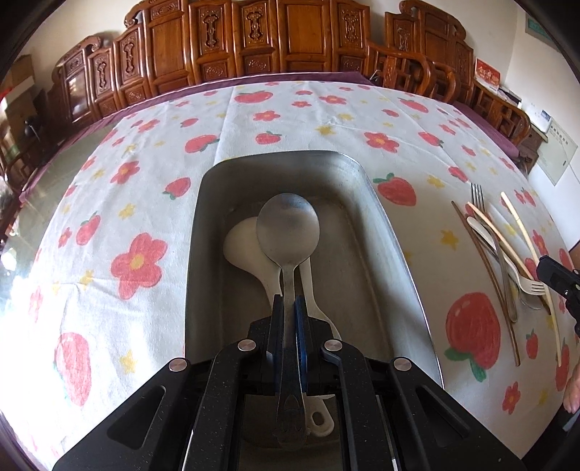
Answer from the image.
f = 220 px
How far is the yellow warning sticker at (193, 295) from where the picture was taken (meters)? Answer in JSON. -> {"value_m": null}
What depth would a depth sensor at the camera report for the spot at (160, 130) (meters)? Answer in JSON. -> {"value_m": 0.326}
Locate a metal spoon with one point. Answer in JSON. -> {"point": [288, 226]}
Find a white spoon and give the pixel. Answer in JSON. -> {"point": [241, 242]}
